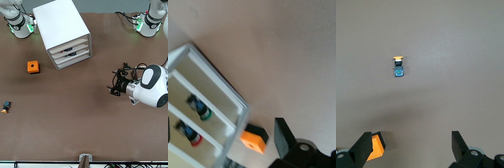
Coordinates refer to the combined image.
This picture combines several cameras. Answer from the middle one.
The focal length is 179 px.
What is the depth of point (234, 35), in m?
0.37
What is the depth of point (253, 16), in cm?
31.2
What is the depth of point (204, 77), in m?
0.50
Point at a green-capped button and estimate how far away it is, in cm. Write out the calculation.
Location: (199, 109)
Edges: (188, 97), (209, 118)
Size in pixels = sqrt((209 - 188)^2 + (118 - 97)^2) = 30 px
Actual size ≈ 8.5 cm
Depth = focal length * actual size / size in pixels = 179 * 8.5 / 30 = 50.7 cm
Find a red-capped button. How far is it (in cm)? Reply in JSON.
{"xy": [189, 132], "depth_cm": 45.2}
